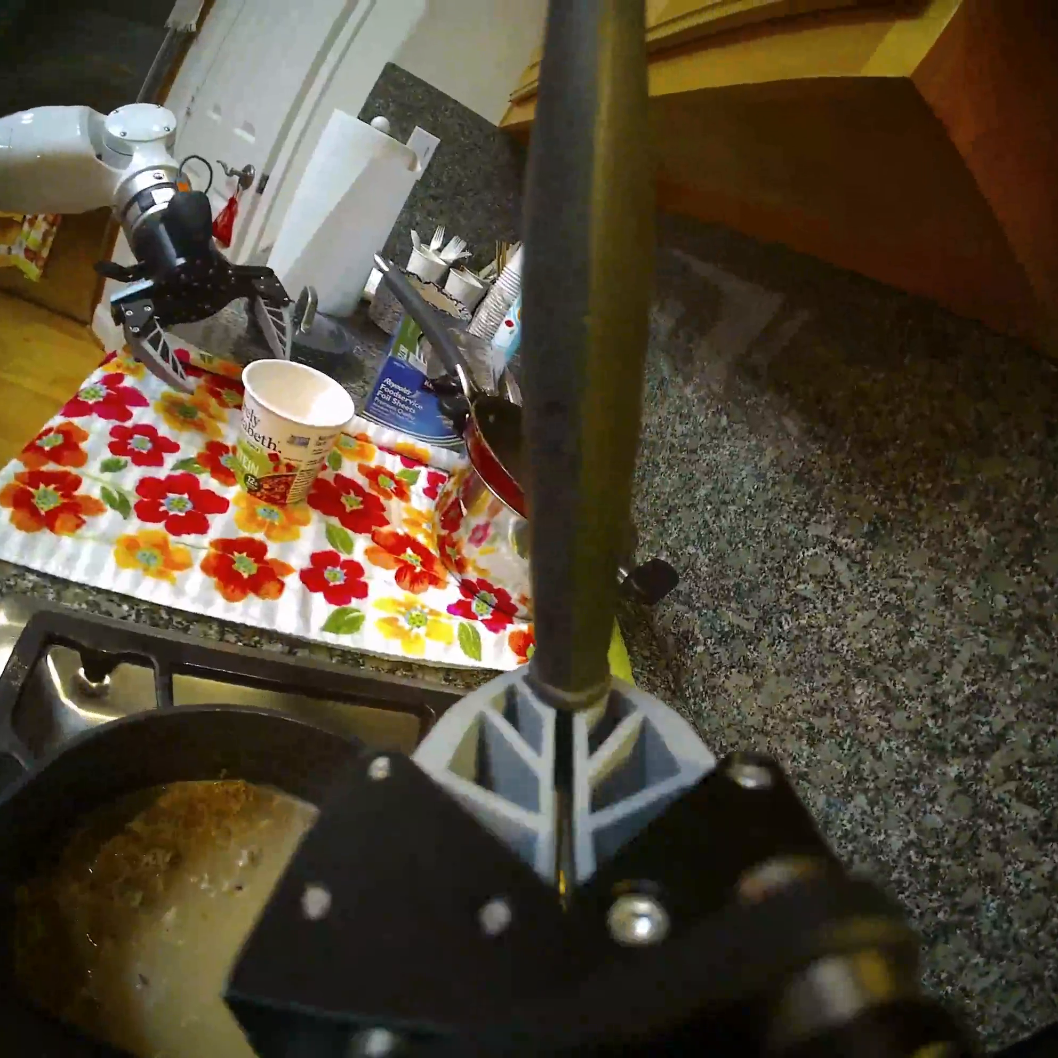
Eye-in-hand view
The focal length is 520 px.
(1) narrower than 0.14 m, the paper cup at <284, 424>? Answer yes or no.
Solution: yes
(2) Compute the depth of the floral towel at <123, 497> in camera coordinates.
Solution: 0.331 m
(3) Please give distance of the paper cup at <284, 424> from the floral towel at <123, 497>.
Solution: 0.127 m
